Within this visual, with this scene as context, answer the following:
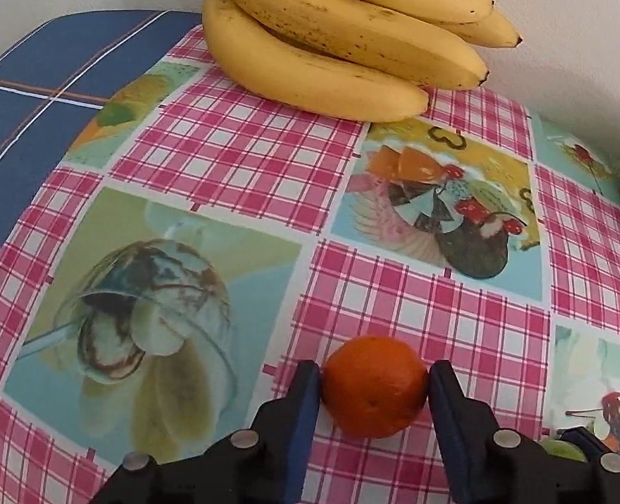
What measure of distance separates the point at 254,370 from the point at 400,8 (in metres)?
0.207

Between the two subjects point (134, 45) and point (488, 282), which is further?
point (134, 45)

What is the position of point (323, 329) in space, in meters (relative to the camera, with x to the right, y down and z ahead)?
(0.005, 0.031, 0.147)

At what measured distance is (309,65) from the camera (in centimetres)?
19.6

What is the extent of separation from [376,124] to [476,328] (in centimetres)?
14.0

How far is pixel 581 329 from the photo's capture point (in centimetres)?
15.4

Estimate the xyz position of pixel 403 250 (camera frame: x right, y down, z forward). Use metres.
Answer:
(0.044, -0.001, 0.168)

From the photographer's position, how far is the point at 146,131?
0.198 m

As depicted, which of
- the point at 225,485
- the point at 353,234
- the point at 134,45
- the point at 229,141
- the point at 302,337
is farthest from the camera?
the point at 134,45

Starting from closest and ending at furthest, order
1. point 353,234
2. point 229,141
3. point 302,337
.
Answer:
point 302,337 < point 353,234 < point 229,141

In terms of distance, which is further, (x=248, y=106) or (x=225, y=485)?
(x=248, y=106)

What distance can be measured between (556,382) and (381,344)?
103 millimetres

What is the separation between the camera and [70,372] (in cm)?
12.7

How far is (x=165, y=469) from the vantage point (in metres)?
0.072

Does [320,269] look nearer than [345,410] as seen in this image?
No

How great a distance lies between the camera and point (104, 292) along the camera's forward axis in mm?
146

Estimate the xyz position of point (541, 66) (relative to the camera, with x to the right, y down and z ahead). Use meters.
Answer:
(0.187, -0.165, 0.235)

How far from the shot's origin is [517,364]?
0.471ft

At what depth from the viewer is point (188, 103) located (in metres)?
0.214

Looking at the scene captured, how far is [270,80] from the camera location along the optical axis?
0.668 ft

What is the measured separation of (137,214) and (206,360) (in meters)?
0.082

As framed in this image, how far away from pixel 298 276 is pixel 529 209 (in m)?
0.150

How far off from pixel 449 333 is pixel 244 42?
204 millimetres
